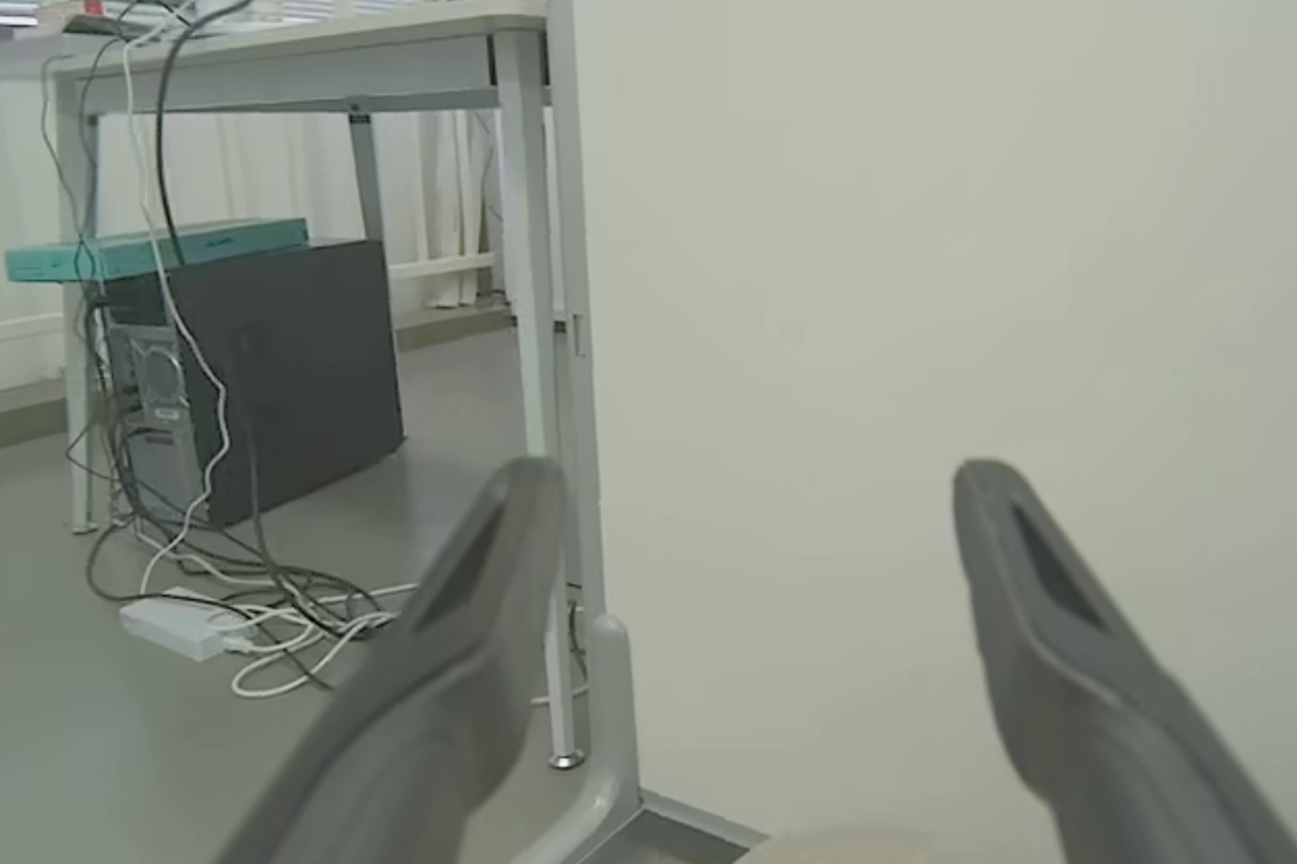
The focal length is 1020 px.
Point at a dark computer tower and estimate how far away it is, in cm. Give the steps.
Position in the image: (289, 318)
Edge pixels: (116, 407), (395, 368)
Size in pixels = sqrt((395 - 116)^2 + (407 - 368)^2) = 282 px
True size: about 50.5 cm
Depth = focal length * true size / size in pixels = 1020 * 50.5 / 282 = 182.7 cm
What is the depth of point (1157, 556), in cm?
64.9
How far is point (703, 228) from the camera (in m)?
0.764
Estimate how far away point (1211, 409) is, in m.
0.610
